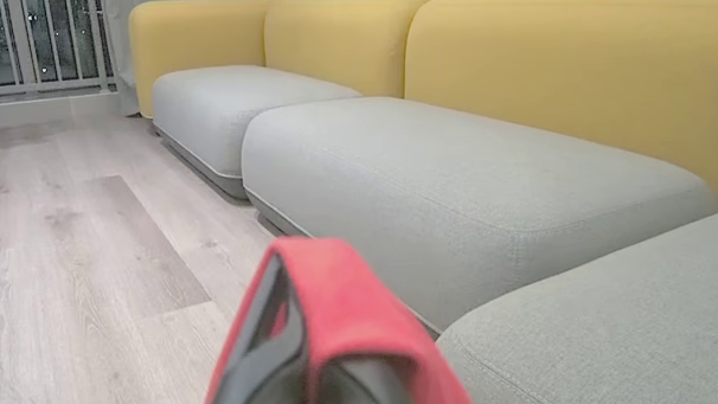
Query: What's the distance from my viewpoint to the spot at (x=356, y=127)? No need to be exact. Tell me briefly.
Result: Roughly 1.4 metres.
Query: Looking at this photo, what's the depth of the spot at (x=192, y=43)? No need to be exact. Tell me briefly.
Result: Around 2.9 metres.
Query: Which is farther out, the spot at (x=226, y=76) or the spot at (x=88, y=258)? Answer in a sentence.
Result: The spot at (x=226, y=76) sits farther back.
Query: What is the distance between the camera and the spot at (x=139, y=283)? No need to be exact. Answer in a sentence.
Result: The spot at (x=139, y=283) sits about 1.5 metres away.
